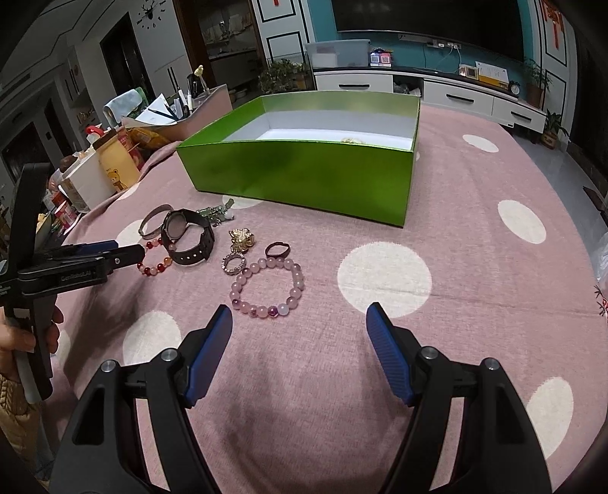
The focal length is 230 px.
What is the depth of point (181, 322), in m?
0.169
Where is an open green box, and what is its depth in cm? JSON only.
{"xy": [304, 175], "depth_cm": 20.1}
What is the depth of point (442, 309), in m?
0.139
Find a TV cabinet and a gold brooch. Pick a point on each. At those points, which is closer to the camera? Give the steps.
TV cabinet: pixel (437, 95), depth ≈ 125.6 cm
Gold brooch: pixel (241, 239), depth ≈ 20.5 cm
Comparison: 20.5 < 125.6
Answer: gold brooch
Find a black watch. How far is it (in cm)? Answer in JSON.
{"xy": [188, 236], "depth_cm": 24.2}
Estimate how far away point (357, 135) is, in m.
0.333
